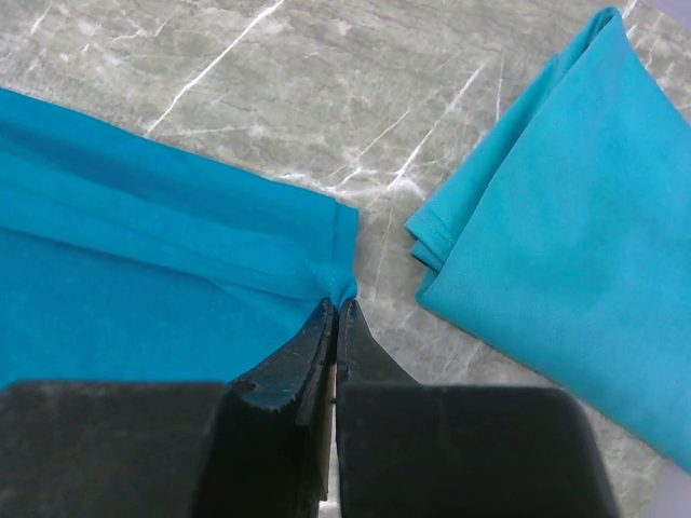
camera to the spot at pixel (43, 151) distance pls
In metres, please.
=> 0.213
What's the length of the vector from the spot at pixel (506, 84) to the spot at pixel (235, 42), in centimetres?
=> 16.5
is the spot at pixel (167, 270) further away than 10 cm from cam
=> Yes
